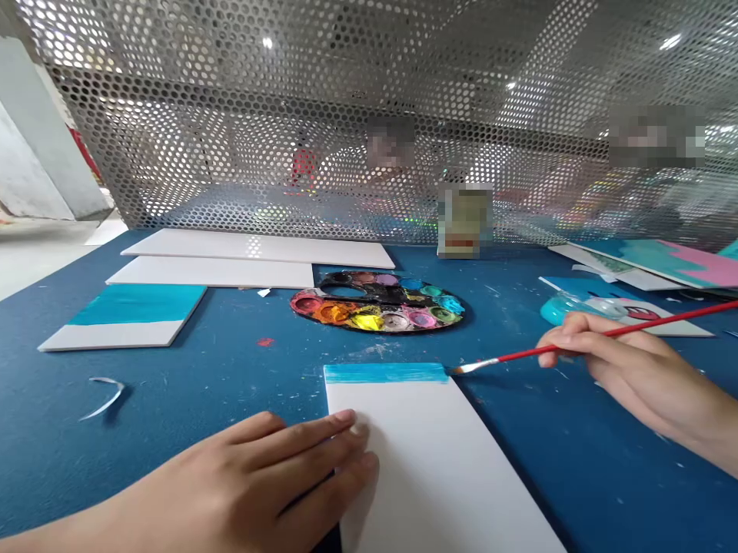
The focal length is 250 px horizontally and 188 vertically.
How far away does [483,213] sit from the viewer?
0.531m

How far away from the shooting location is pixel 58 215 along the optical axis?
1.860 metres

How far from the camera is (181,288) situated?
270 millimetres

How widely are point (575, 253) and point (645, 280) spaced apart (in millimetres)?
135

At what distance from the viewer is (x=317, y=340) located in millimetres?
241

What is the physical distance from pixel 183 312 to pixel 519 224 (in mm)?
731

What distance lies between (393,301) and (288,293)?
0.133m

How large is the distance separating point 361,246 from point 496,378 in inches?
13.03

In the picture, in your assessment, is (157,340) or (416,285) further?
(416,285)

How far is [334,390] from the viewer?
0.192 meters

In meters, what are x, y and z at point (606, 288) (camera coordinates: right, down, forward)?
(0.405, 0.029, 0.486)

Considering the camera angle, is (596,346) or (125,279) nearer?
(596,346)

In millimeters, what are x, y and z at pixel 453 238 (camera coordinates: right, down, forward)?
(163, -100, 519)

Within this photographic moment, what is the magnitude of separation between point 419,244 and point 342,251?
0.186 m

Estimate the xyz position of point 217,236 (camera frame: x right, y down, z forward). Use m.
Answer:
(-0.266, -0.094, 0.408)

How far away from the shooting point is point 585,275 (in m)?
0.538

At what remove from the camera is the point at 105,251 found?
11.90 inches

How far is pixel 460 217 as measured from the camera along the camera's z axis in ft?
1.712

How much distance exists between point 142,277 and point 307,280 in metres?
0.202

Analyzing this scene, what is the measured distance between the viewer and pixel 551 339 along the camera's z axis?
22.4 cm
